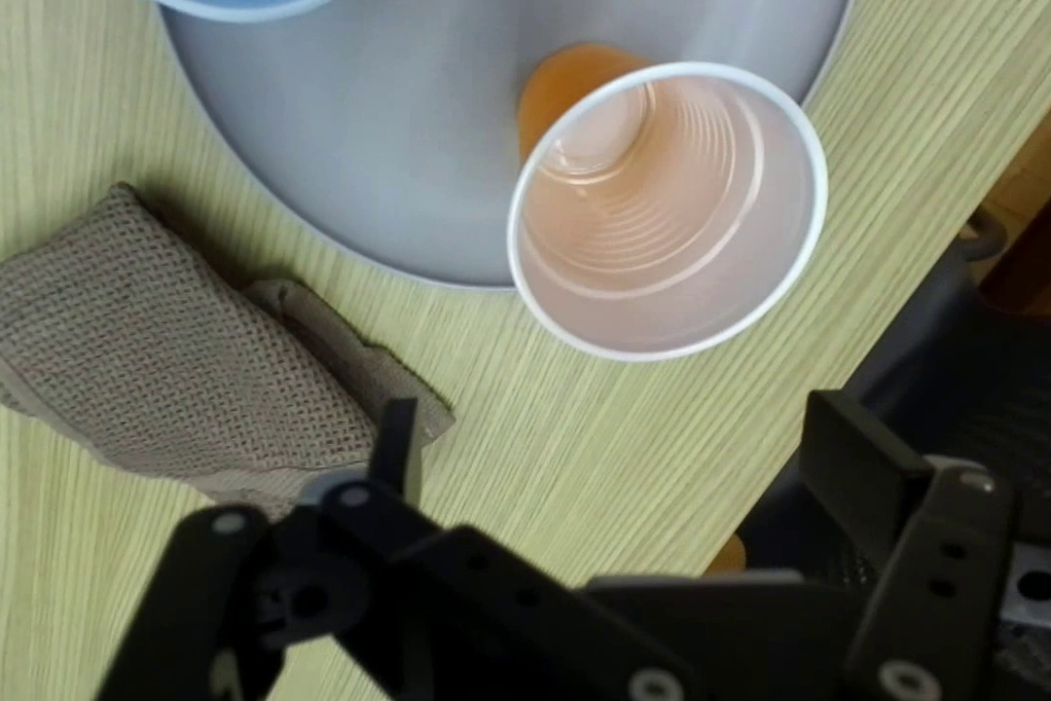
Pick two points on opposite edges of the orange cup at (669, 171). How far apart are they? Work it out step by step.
True size ~ 9.1 cm
Endpoints: (653, 360), (679, 62)
Apparent size = sqrt((679 - 653)**2 + (360 - 62)**2) = 299 px
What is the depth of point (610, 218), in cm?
29.0
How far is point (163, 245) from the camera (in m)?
0.295
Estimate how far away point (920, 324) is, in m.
0.729
